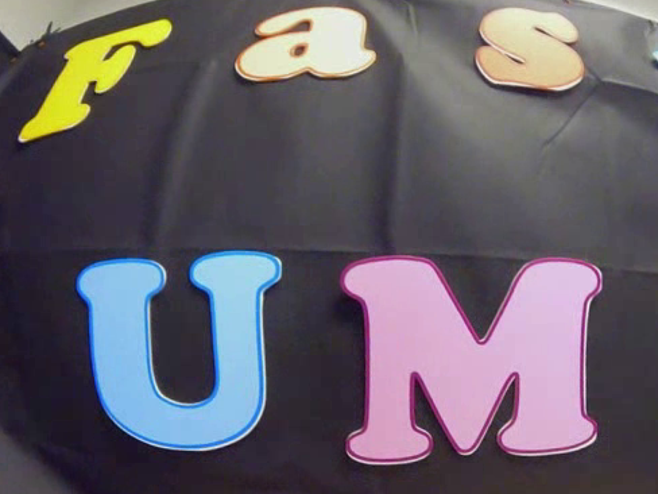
* **depth reading for the spot at pixel (x=459, y=29):** 674 millimetres.
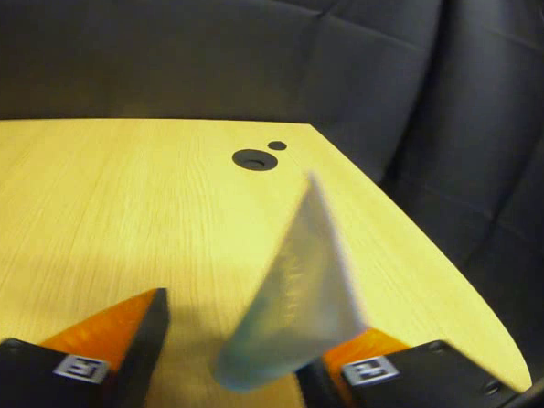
* **depth reading for the spot at pixel (x=216, y=91):** 401 millimetres.
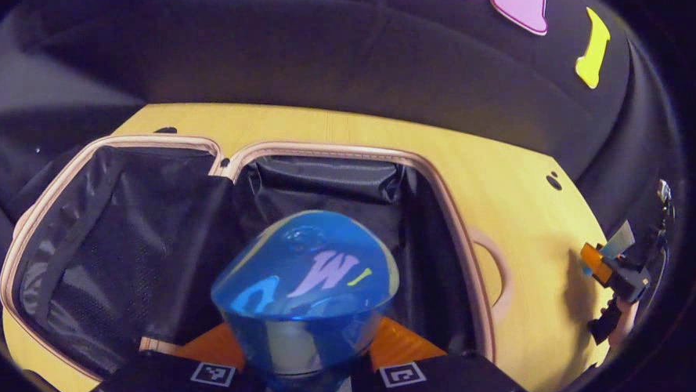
* **depth reading for the spot at pixel (x=200, y=19):** 221 millimetres.
